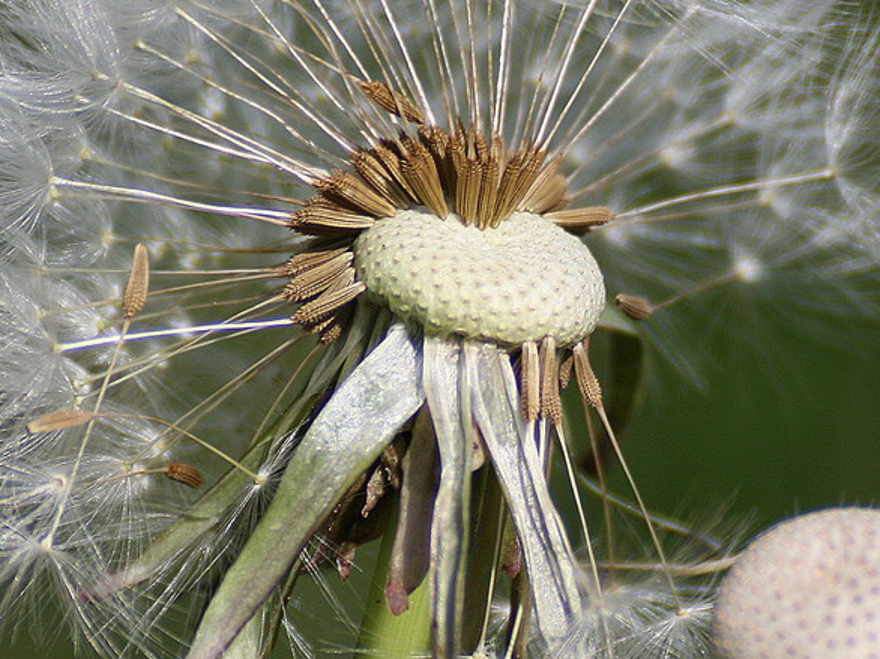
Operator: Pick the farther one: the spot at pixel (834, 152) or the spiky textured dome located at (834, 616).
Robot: the spot at pixel (834, 152)
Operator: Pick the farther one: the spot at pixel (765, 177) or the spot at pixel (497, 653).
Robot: the spot at pixel (765, 177)
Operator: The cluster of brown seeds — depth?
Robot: 9.3 cm
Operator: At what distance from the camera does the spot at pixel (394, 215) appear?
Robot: 9.2 cm
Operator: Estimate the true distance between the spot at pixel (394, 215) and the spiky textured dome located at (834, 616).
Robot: 2.7 cm
